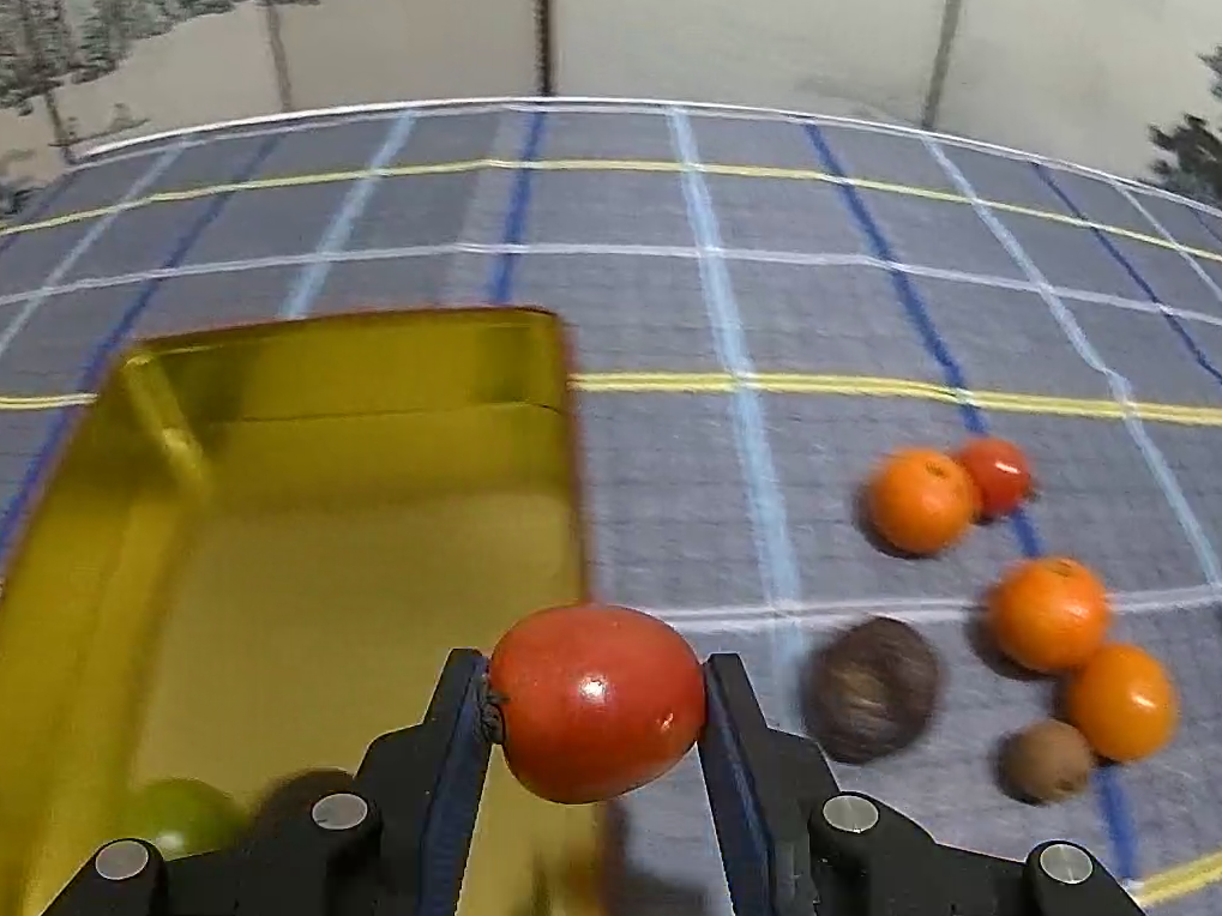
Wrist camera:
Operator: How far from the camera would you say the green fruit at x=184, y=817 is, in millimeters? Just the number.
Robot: 148
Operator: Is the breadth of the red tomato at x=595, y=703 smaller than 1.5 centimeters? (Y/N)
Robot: N.
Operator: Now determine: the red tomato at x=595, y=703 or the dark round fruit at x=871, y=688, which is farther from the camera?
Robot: dark round fruit
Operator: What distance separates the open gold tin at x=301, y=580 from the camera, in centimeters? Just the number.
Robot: 23.4
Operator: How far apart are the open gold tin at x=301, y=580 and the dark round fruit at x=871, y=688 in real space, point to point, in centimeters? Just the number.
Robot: 18.2
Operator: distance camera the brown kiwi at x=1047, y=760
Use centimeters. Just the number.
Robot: 17.0
